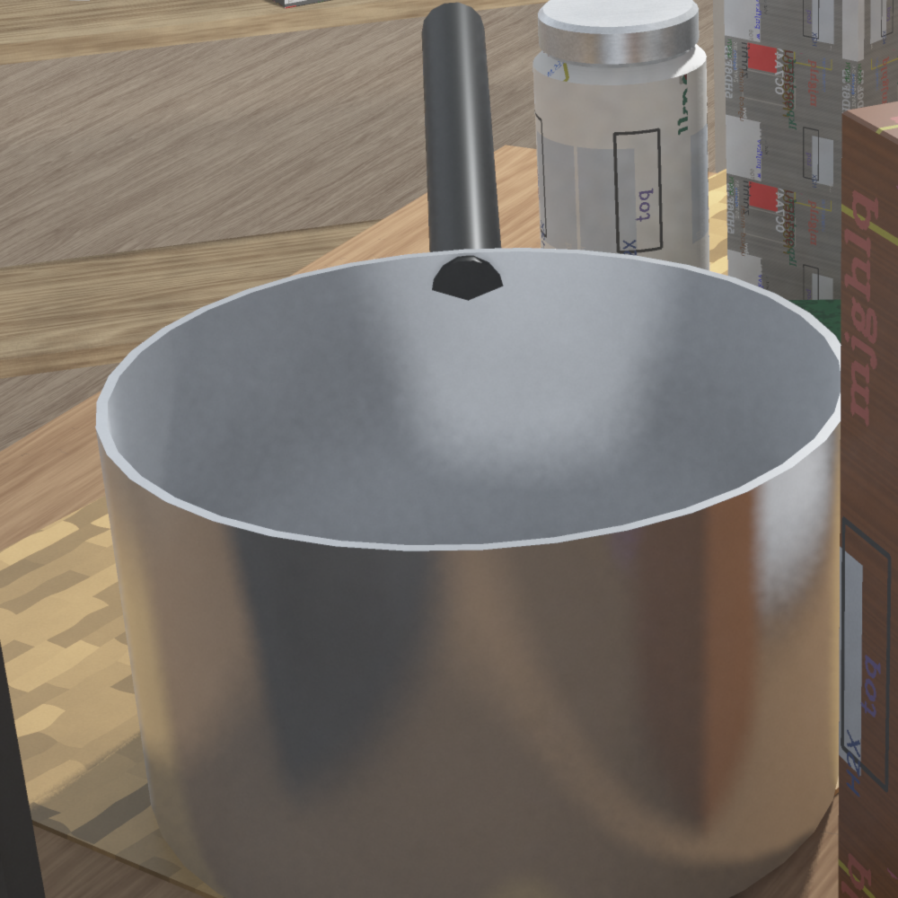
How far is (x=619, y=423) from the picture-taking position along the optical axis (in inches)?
32.79

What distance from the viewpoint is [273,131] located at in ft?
10.97

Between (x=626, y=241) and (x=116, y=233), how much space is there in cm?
209.0

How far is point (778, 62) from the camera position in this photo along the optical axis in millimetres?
995

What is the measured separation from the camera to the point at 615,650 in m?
0.66

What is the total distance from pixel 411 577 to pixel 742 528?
8.2 centimetres

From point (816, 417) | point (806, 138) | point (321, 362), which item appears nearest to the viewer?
point (816, 417)

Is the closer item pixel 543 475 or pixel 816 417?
pixel 816 417

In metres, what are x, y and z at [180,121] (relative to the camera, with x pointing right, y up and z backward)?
(-0.329, 0.402, -3.400)

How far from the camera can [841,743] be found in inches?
26.44

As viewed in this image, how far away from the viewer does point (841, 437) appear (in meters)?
0.64

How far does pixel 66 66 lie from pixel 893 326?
10.299 ft

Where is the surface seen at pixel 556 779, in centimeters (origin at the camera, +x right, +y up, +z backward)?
(2.6, -8.0, -67.2)

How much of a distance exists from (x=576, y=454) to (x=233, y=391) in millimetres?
110

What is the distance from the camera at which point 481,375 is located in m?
0.84

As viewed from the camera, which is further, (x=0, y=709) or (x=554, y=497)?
(x=554, y=497)

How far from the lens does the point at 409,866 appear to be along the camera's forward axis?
68.5 centimetres
